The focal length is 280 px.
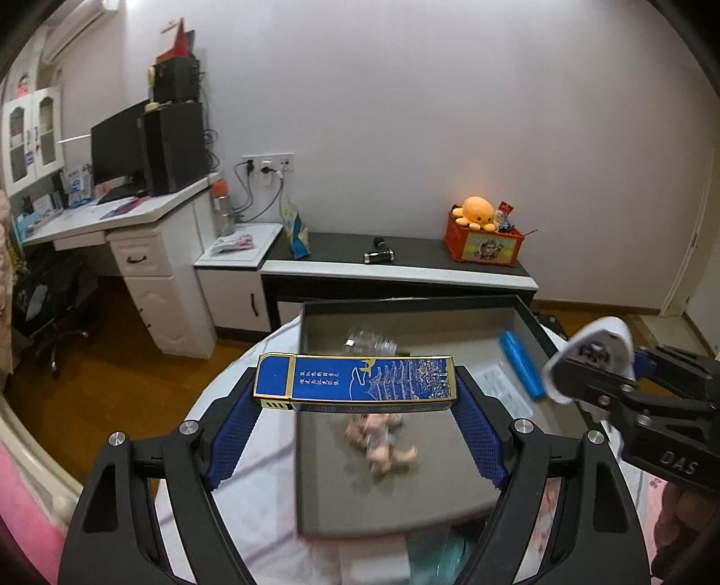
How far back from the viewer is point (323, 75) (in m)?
0.88

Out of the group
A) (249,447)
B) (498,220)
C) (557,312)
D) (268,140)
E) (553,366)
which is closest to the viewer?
(553,366)

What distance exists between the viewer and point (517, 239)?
1051mm

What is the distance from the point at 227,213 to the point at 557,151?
5.419ft

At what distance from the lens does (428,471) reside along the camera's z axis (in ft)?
0.66

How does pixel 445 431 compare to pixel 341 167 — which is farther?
pixel 341 167

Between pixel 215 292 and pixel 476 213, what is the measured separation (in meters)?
1.14

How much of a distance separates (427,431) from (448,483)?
0.06m

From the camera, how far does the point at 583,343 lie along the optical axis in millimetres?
108

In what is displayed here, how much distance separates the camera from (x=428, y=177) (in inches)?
44.82

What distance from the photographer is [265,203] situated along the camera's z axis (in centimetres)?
122.2

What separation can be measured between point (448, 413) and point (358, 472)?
0.354ft

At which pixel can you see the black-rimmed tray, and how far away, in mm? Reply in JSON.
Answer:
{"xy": [528, 319], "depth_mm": 299}

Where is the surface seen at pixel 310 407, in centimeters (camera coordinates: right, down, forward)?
(-1.5, 3.9, 9.3)

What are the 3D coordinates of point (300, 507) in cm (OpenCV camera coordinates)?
(-3.5, 13.8, 14.1)

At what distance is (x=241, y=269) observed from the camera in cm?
100.9

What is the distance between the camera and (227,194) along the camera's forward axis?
3.637 ft

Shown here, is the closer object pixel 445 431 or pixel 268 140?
pixel 445 431
